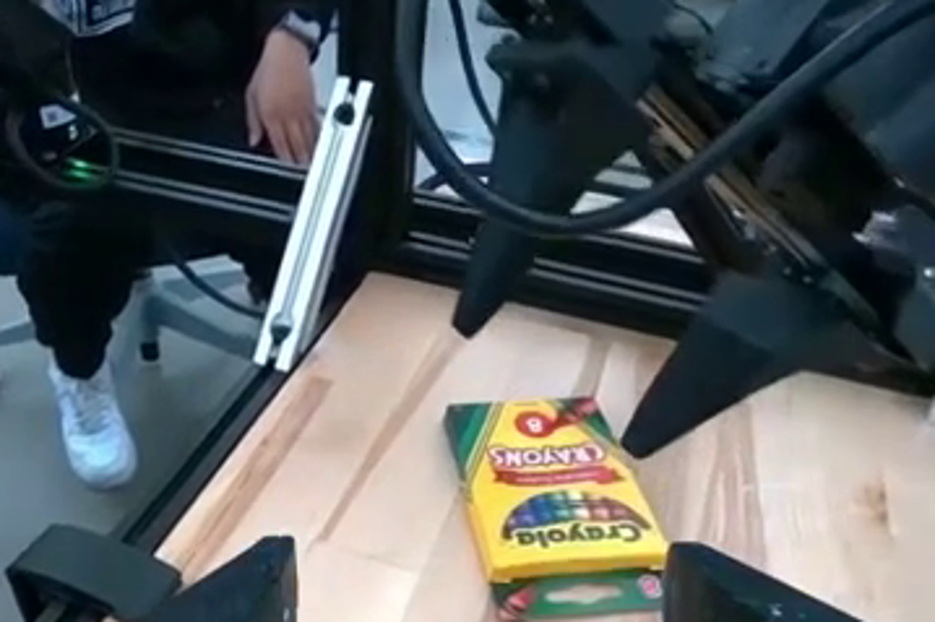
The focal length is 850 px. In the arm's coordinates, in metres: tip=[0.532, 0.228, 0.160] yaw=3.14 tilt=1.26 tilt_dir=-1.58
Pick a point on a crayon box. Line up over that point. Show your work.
Crayon box: pixel (558, 508)
Spot straight below the gripper: below the picture
Error right in the picture ≈ 0.058 m
Error up in the picture ≈ 0.175 m
Picture right, in the arm's axes = (cos(yaw), sin(yaw)) = (cos(3.14), sin(3.14)) = (-1.000, 0.002)
Picture up, in the arm's axes = (-sin(yaw), cos(yaw)) = (-0.002, -1.000)
Move = error right · picture right + error up · picture up = 0.058 · (-1.000, 0.002) + 0.175 · (-0.002, -1.000) = (-0.058, -0.175) m
Target = tip + move = (0.532, 0.228) + (-0.058, -0.175) = (0.474, 0.053) m
Length of the move = √((-0.058)² + (-0.175)²) = 0.184 m
Lined up to begin with (within 0.02 m)? 0.184 ≥ 0.02, so no
